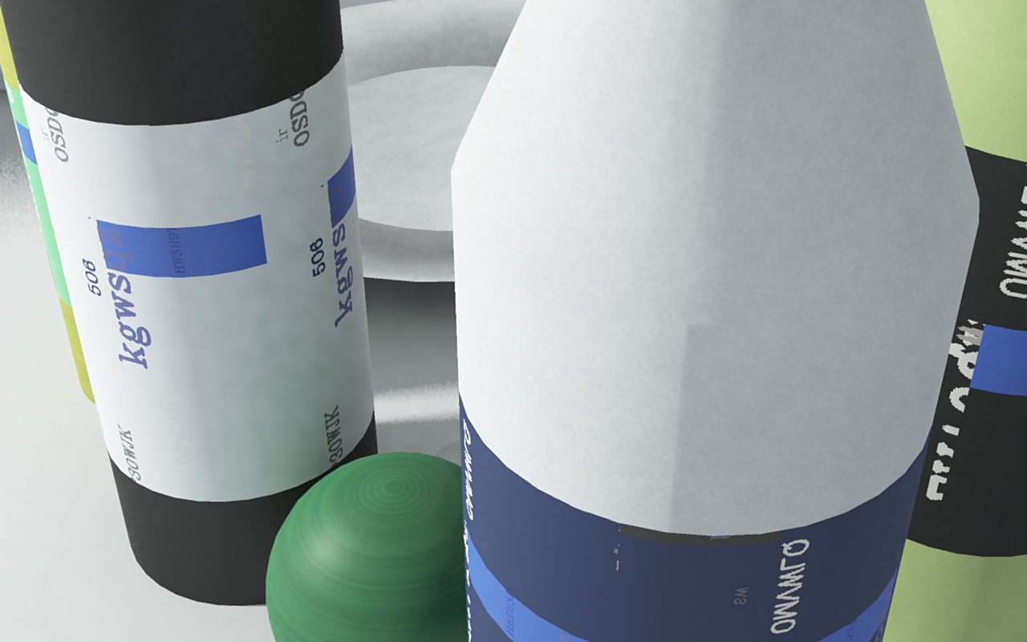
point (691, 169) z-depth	6.3 in.
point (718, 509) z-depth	7.2 in.
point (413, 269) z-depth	19.1 in.
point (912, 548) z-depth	13.3 in.
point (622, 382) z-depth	6.8 in.
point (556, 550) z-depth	7.8 in.
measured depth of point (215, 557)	14.3 in.
